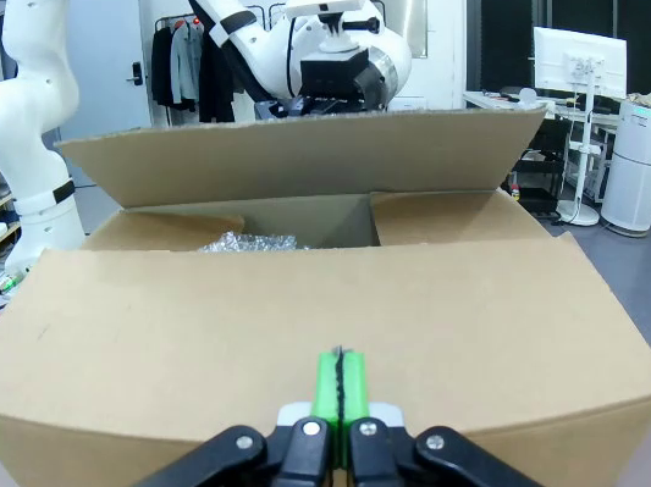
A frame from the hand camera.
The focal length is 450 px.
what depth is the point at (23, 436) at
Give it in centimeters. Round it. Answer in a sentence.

In this image, the depth of the point at (23, 436) is roughly 15 centimeters.

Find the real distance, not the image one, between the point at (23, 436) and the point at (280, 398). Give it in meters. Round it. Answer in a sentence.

As the crow flies, the point at (23, 436) to the point at (280, 398) is 0.12 meters.

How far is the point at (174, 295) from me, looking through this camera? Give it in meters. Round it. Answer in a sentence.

Relative to the camera, the point at (174, 295) sits at a depth of 0.21 meters.

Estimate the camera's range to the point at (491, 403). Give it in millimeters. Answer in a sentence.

The point at (491, 403) has a depth from the camera of 158 millimeters.

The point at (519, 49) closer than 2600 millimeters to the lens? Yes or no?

No

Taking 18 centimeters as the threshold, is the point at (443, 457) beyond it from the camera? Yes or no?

No

